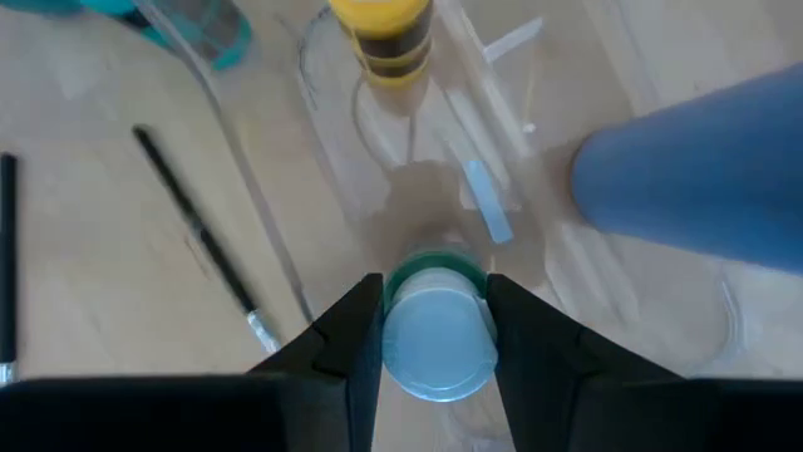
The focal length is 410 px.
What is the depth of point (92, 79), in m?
0.198
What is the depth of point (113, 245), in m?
0.203
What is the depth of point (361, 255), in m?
0.197
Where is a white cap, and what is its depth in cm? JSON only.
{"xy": [439, 334], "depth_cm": 8.9}
